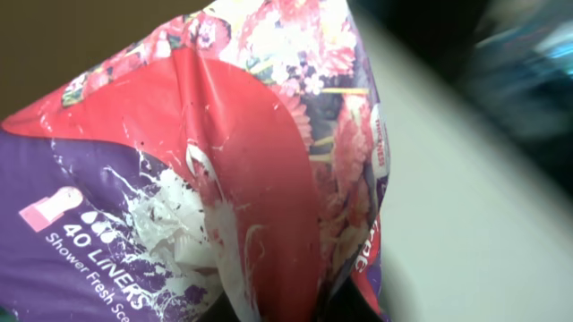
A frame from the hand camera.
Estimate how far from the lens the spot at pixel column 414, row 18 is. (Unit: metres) Estimated at 0.524 m.
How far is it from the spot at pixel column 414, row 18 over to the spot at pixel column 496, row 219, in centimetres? 37.4 cm
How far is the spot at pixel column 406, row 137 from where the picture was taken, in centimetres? It's about 53.1 cm away.
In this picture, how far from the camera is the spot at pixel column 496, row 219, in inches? 18.3 in or so.
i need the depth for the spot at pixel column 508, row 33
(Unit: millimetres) The depth is 441 mm.
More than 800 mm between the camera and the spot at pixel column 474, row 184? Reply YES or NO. NO
